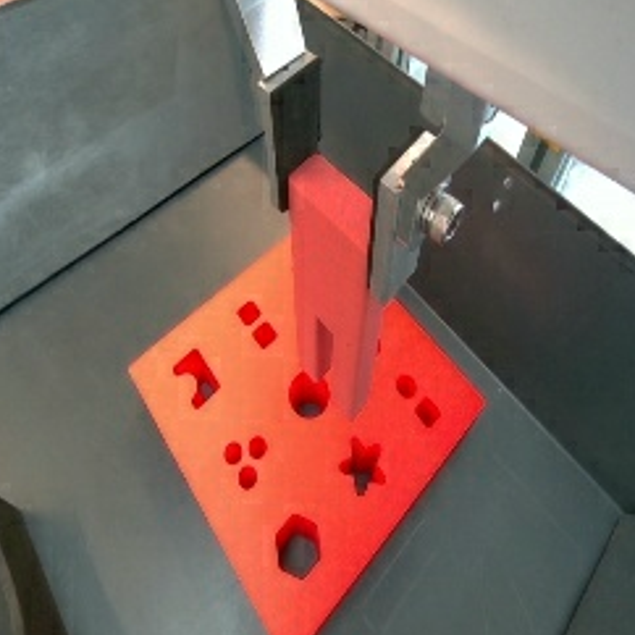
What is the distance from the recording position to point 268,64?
0.12 m

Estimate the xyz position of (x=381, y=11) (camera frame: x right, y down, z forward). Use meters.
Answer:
(0.013, -0.047, 0.083)

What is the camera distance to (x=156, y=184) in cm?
51.7

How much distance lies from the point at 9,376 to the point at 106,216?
0.548ft

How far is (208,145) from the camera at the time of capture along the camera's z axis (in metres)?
0.55

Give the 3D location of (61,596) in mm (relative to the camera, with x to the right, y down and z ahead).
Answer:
(-209, 171, 332)

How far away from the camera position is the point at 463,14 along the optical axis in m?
0.07

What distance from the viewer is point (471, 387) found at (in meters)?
0.37

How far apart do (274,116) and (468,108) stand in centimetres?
6.0

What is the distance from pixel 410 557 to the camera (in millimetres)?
353

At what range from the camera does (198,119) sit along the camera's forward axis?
54.1 cm

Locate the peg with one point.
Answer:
(331, 334)

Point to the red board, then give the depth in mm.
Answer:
(279, 491), 323 mm

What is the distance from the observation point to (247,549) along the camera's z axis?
0.30 m

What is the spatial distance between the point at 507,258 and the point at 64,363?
45.1 centimetres

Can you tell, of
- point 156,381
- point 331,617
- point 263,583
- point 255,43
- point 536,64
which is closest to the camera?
point 536,64

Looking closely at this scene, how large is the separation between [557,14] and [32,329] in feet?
1.68

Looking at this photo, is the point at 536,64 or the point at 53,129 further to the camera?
the point at 53,129

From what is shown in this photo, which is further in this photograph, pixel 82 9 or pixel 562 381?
pixel 82 9
